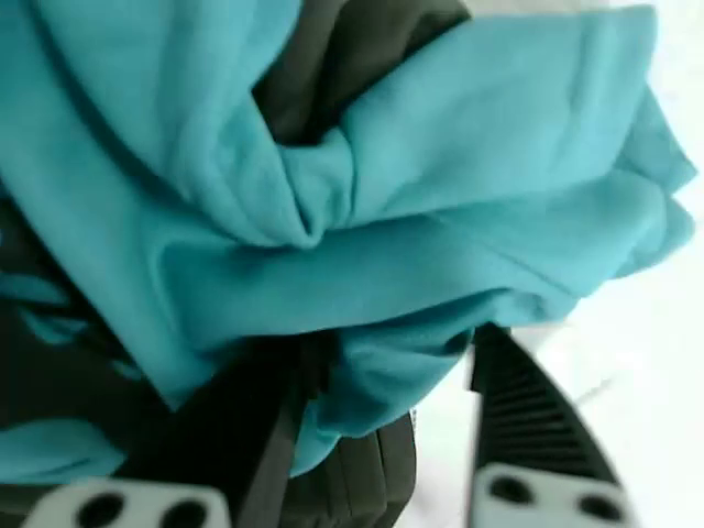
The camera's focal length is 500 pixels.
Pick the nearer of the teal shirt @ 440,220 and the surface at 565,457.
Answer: the surface at 565,457
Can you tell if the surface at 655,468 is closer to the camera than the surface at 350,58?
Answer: no
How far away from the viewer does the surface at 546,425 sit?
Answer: about 8.9 cm
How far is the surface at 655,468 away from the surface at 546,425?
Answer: about 12.0 cm
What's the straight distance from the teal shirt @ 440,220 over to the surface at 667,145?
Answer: about 5.7 cm
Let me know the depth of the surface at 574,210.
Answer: about 11.5 cm
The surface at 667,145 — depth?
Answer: about 11.6 cm
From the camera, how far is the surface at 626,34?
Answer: about 10.2 cm
